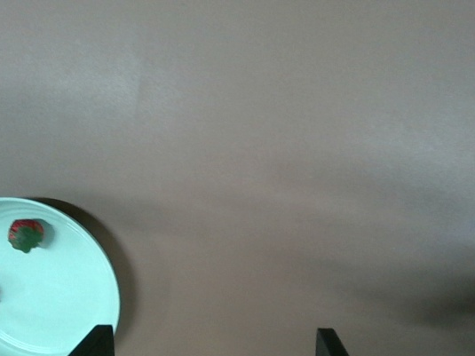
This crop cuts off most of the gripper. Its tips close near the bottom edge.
Tell me the sideways distance I'd have to cover to line up with the plate @ (65, 311). Answer in centimetres.

left by 17.6 cm

